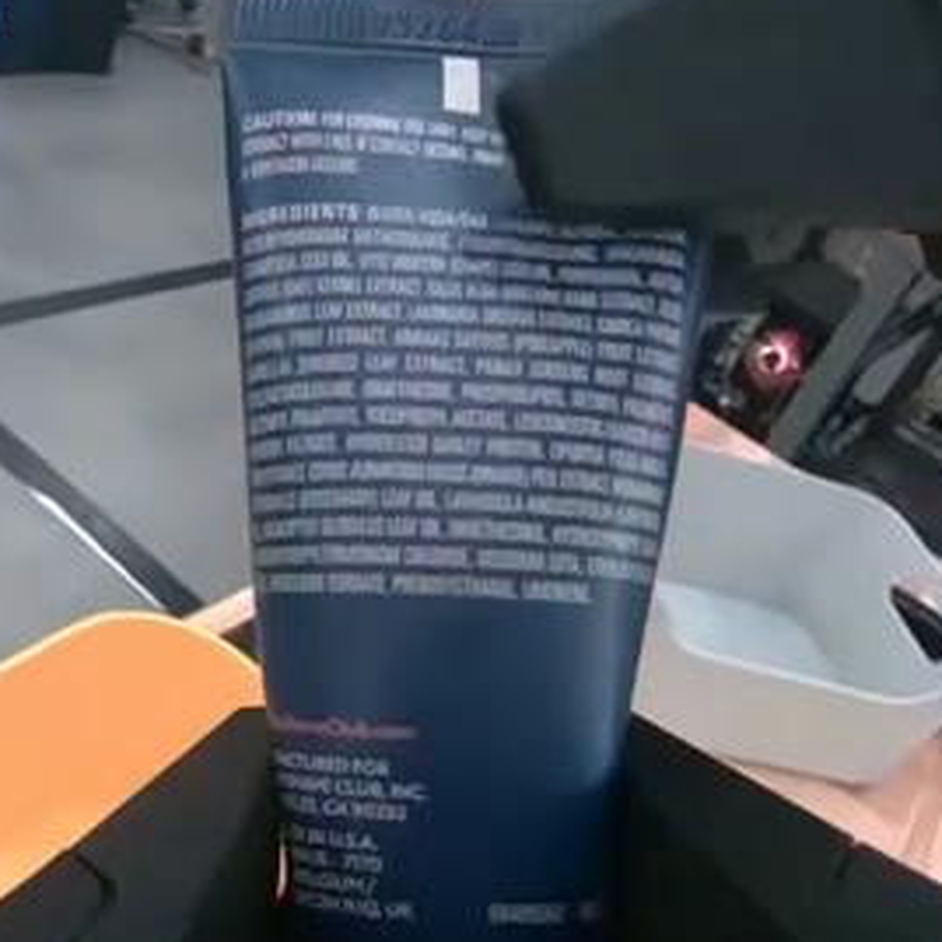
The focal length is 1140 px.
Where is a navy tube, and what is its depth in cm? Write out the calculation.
Location: (467, 330)
Endpoints: (257, 579), (652, 558)
Size in the image = √((652 − 257)² + (579 − 558)²) = 396 px
Physical size ≈ 3.1 cm
Distance = focal length × physical size / size in the image = 1140 × 3.1 / 396 = 8.9 cm
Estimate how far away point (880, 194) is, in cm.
8.8
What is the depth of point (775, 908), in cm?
6.7
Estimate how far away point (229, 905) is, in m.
0.08
